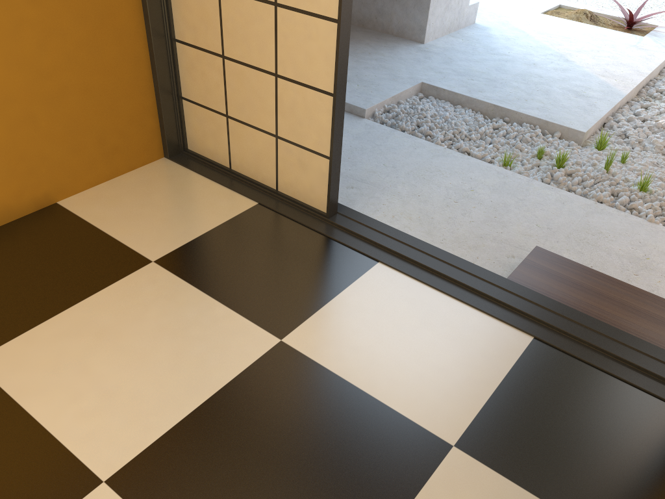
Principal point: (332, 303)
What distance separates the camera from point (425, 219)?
2826mm

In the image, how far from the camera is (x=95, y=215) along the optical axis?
2448 millimetres

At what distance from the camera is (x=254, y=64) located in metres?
2.34

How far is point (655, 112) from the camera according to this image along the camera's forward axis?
13.6 ft

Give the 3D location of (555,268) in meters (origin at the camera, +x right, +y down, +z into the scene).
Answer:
(0.93, -0.15, 2.40)

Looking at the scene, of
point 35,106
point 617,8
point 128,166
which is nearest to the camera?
point 35,106

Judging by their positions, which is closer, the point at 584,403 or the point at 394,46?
the point at 584,403

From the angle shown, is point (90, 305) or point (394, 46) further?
point (394, 46)

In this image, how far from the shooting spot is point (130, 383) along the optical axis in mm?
1765

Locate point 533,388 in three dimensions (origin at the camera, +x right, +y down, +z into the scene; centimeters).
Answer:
(65, 27, 184)

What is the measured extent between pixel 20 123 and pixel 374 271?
1496mm

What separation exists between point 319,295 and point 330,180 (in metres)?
0.55

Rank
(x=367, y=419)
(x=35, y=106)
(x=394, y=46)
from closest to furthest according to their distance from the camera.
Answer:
(x=367, y=419)
(x=35, y=106)
(x=394, y=46)

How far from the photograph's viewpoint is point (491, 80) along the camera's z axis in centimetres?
420

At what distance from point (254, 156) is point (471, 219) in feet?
3.60

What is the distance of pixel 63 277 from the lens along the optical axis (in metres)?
2.13

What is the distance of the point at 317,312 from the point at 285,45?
3.41ft

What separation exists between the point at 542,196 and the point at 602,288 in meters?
0.91

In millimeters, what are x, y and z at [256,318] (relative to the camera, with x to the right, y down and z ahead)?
(-266, 53, 2017)

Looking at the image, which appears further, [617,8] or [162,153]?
[617,8]

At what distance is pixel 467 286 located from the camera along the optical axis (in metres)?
2.20

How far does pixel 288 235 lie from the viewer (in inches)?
95.1

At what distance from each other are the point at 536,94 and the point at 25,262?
11.4ft
